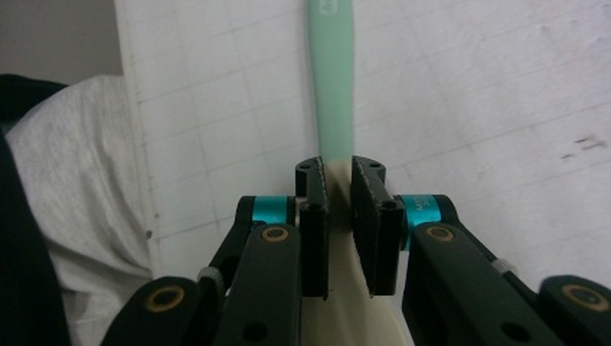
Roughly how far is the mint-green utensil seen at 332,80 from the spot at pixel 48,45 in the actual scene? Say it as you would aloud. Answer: one hundred ten centimetres
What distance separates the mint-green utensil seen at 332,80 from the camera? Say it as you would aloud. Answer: thirteen centimetres
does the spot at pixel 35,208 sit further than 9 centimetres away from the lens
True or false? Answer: true
